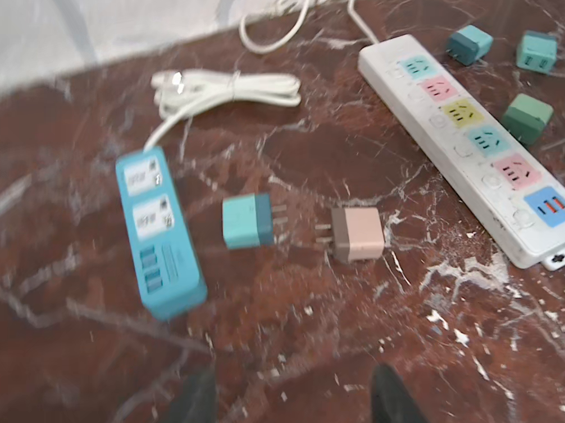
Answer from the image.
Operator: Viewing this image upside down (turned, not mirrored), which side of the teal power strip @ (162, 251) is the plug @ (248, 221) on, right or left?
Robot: Left
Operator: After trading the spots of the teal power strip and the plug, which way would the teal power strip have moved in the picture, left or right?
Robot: Right
